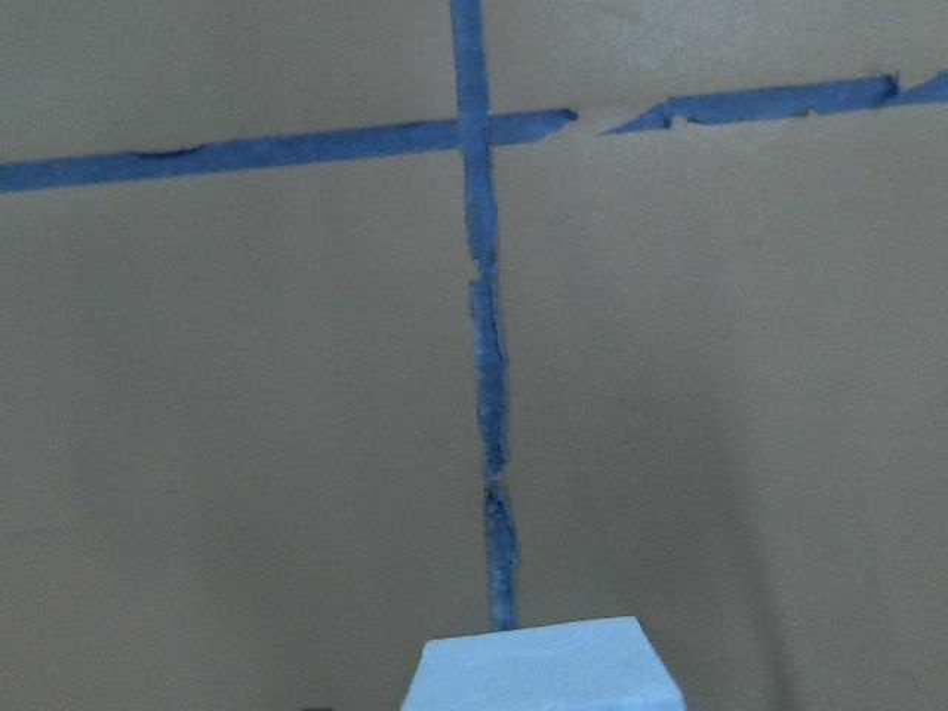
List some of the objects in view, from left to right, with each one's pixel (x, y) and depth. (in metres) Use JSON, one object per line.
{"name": "blue tape strip", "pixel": [379, 141], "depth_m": 0.231}
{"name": "blue tape strip", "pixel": [476, 132], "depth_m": 0.229}
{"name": "blue tape strip", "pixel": [883, 91], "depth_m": 0.218}

